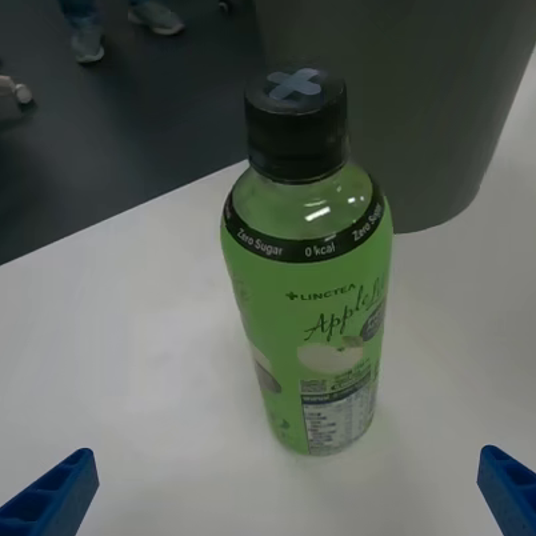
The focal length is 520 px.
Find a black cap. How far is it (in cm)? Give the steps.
Location: (290, 126)
Edges: (295, 69), (297, 182)
Span in the image = √((297 - 295)² + (182 - 69)²) = 113 px
Physical span ≈ 3.2 cm
Depth = focal length · physical span / span in the image = 520 · 3.2 / 113 = 14.7 cm
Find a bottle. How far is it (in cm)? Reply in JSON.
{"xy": [307, 252], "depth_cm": 16.6}
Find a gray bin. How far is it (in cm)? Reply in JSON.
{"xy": [432, 22], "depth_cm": 25.6}
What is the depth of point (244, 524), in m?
0.278
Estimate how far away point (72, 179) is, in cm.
164.1
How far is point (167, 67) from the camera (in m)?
2.002
